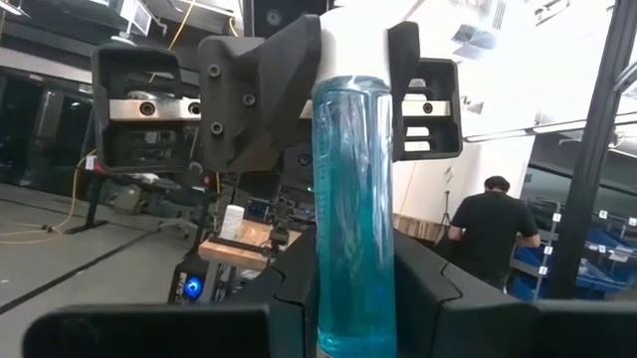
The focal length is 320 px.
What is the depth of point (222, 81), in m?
0.139
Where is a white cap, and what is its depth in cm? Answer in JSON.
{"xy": [354, 56], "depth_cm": 8.6}
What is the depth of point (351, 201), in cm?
8.1
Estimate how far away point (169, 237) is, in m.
4.154
